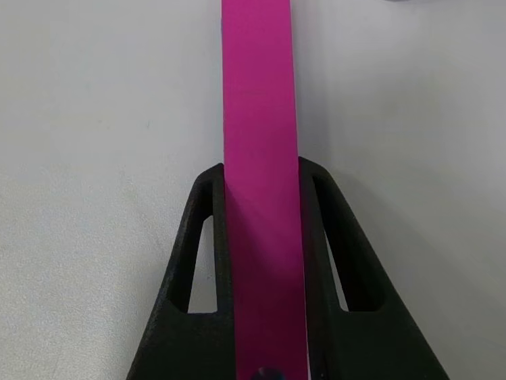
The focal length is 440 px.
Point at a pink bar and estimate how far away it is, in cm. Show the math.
Position in the image: (260, 130)
Edge pixels: (224, 170), (298, 167)
Apparent size = sqrt((298 - 224)^2 + (170 - 167)^2) = 74 px
True size ≈ 2.0 cm
Distance from the camera = focal length * true size / apparent size = 440 * 2.0 / 74 = 11.9 cm
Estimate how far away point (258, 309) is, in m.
0.114
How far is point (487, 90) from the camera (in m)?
0.132
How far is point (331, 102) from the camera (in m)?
0.132
